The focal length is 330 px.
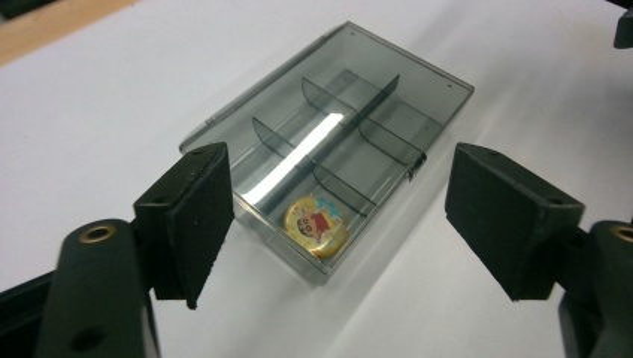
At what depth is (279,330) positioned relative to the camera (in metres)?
0.20

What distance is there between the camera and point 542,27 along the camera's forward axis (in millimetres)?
372

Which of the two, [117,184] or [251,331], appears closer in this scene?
[251,331]

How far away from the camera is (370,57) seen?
289mm

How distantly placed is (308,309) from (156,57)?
27.7 centimetres

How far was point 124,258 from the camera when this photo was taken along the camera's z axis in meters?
0.06

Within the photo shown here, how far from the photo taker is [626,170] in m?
0.27

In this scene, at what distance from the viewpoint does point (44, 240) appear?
21.9 centimetres

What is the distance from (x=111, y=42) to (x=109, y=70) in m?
0.04

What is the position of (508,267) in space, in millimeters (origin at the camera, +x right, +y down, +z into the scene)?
(50, 23, 84)

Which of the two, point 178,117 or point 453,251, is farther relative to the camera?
point 178,117

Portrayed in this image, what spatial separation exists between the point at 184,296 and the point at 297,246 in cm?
10.5

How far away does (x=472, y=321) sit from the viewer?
0.20 m

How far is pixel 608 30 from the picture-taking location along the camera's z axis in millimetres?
373

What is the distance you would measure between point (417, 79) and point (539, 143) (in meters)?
0.12

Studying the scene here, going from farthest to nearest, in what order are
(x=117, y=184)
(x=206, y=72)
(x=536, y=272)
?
1. (x=206, y=72)
2. (x=117, y=184)
3. (x=536, y=272)

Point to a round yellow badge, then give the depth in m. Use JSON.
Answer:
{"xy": [317, 224], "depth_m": 0.221}

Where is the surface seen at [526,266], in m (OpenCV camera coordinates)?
(0.051, 0.021, 0.078)
